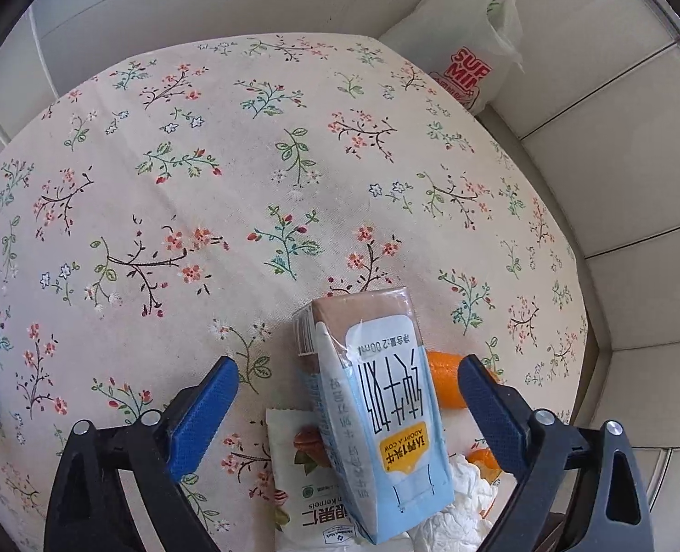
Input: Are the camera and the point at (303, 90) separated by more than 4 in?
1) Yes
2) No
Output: 1
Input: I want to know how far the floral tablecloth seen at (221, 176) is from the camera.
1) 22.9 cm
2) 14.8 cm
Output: 2
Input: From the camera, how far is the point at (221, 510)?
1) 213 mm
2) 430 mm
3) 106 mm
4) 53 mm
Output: 3
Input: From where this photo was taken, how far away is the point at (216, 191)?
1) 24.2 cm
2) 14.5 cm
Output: 2
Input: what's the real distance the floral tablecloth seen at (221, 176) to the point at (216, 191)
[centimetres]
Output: 1.1 cm
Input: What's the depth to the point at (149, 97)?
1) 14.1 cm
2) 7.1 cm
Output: 1
